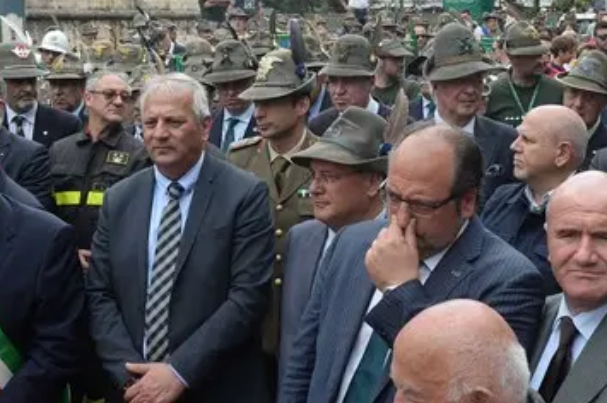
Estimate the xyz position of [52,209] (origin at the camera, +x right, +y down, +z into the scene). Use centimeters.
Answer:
(-153, 4, 647)

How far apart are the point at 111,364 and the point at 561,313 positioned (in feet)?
6.17

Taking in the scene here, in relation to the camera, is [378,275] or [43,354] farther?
[43,354]

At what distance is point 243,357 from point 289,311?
30 centimetres

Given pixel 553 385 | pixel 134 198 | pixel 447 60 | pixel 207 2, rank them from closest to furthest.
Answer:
pixel 553 385
pixel 134 198
pixel 447 60
pixel 207 2

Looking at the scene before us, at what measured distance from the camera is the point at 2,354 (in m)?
3.86

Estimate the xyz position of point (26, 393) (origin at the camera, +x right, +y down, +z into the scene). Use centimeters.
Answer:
(-98, 68, 379)

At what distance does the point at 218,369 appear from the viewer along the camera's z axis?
4.04 m

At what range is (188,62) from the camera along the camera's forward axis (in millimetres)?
10205

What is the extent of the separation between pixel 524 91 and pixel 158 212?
4171 mm

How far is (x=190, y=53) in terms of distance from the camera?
1044cm

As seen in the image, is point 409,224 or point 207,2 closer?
point 409,224

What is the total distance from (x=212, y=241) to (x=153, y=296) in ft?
1.02

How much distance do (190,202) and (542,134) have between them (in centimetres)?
147

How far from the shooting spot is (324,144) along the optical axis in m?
3.89

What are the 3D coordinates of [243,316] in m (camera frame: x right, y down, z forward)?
(-0.23, 0.44, 3.99)

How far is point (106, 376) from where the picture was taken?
167 inches

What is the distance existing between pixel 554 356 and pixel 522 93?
5.06 meters

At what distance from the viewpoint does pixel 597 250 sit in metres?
2.62

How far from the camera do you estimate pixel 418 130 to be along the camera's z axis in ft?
10.7

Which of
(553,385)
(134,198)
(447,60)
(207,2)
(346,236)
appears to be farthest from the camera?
(207,2)

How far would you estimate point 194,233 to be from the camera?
13.3 ft
